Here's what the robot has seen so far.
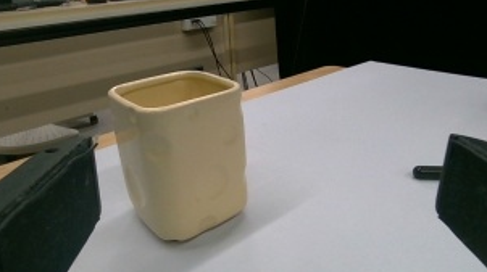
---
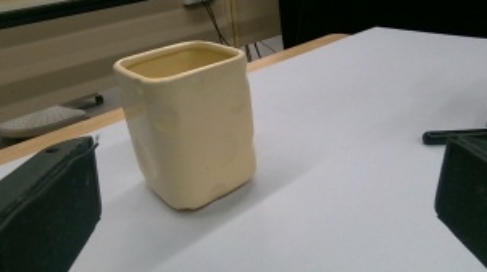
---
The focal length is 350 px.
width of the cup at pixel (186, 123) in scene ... 10 centimetres
